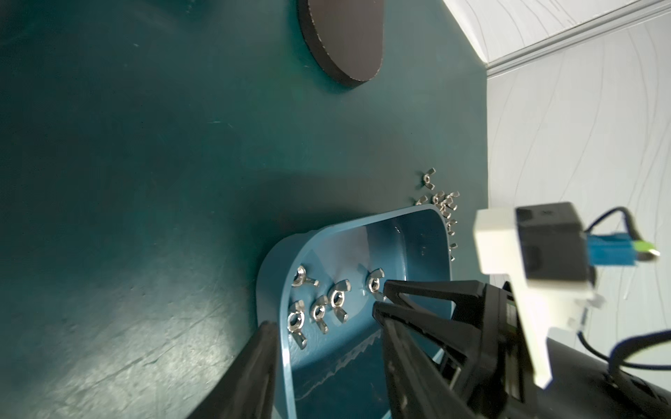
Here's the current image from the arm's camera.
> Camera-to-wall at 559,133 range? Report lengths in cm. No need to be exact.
Approximately 58 centimetres.
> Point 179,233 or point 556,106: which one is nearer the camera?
Looks like point 179,233.
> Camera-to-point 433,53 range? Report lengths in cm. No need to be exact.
The depth is 44 centimetres.
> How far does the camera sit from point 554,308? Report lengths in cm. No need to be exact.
Approximately 11 centimetres.
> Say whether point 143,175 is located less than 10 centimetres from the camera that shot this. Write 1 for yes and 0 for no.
0
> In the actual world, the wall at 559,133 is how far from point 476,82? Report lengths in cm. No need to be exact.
It comes to 23 centimetres.
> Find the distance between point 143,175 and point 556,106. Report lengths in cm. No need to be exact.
Approximately 84 centimetres.
